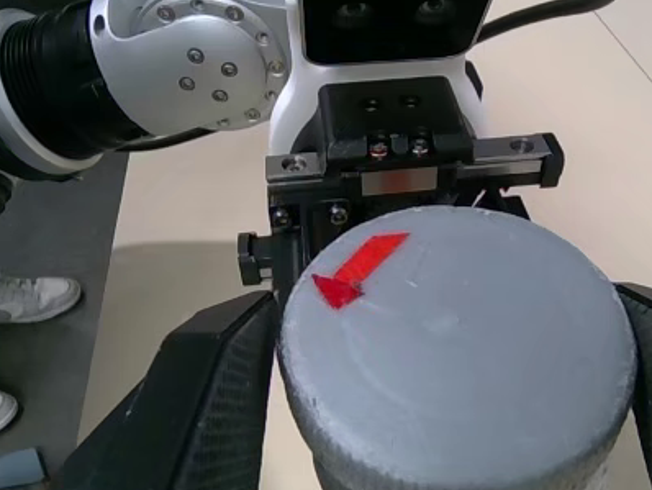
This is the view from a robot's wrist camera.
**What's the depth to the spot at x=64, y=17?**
Roughly 246 millimeters from the viewpoint.

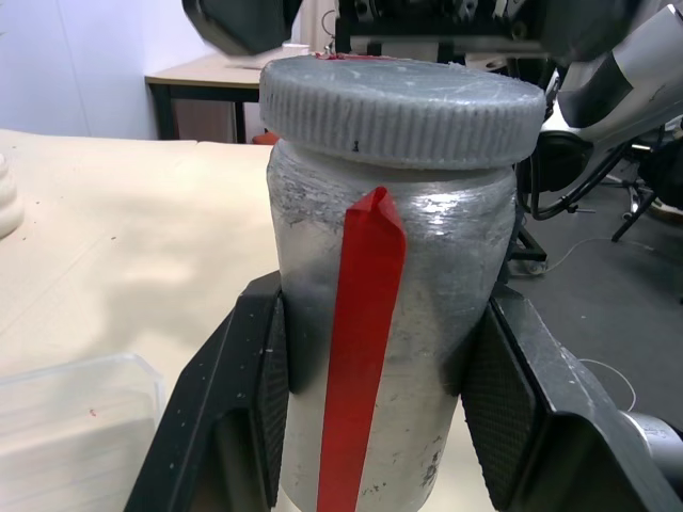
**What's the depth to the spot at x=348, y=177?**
Roughly 63 millimeters from the viewpoint.

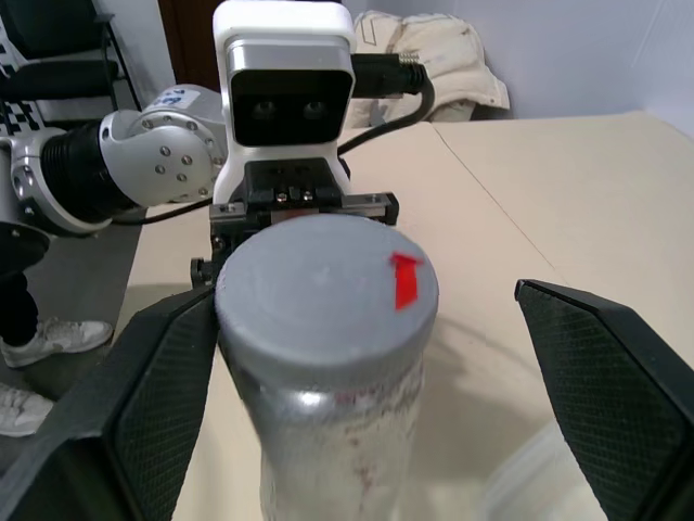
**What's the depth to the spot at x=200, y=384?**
Roughly 78 millimeters from the viewpoint.

